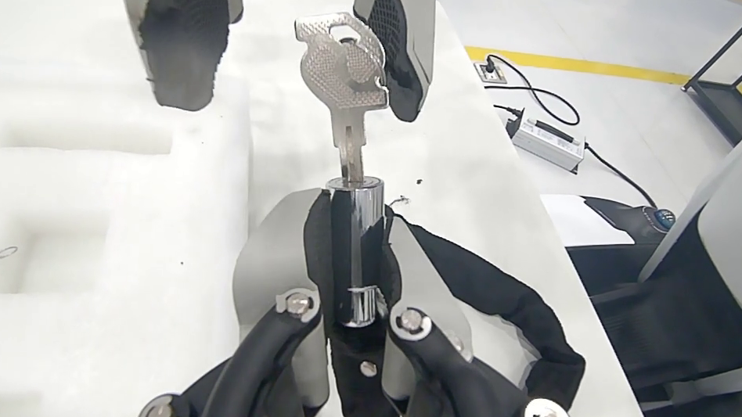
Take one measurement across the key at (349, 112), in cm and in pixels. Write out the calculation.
Actual size ≈ 4.6 cm
Edges: (335, 13), (360, 180)
Size in pixels = √((360 − 335)² + (180 − 13)²) = 169 px
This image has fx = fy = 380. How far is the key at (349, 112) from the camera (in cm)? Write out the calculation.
Depth = focal length × actual size / size in pixels = 380 × 4.6 / 169 = 10.3 cm
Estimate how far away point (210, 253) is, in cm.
20.6
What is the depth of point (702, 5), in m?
2.88
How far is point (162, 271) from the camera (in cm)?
19.6
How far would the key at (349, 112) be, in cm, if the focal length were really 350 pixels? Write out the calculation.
Depth = focal length × actual size / size in pixels = 350 × 4.6 / 169 = 9.5 cm
